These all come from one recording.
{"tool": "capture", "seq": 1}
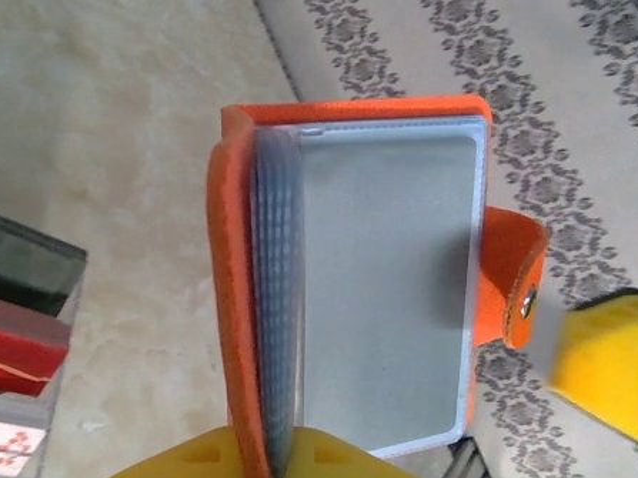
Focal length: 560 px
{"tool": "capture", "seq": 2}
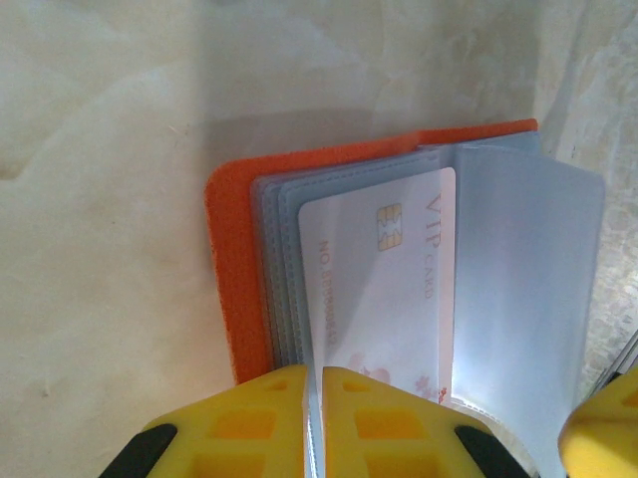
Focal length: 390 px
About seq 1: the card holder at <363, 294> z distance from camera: 14 cm
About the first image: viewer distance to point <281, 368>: 7 cm
